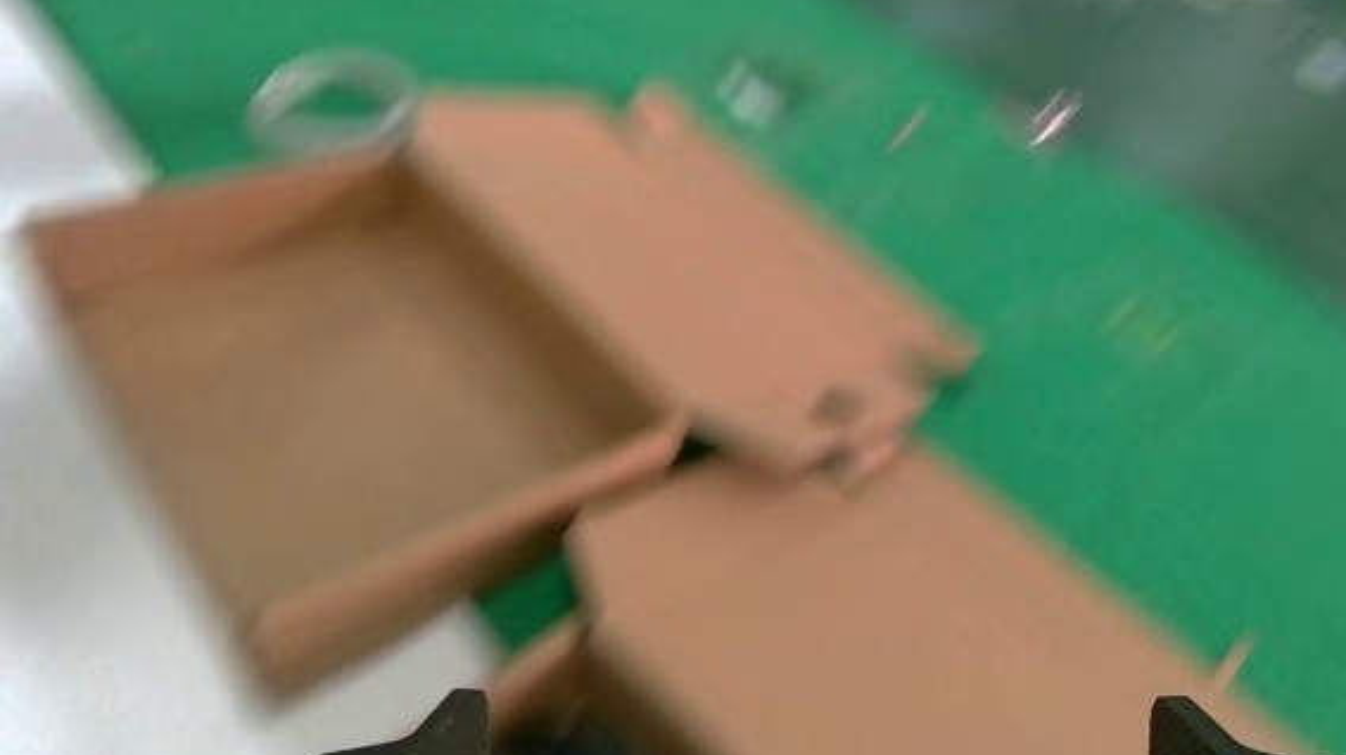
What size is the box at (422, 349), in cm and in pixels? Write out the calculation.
Actual size ≈ 38.3 cm
Endpoints: (142, 463), (787, 202)
Apparent size = √((787 − 142)² + (463 − 202)²) = 696 px
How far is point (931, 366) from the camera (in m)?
0.531
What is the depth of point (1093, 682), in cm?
39.6
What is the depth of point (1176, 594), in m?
0.449
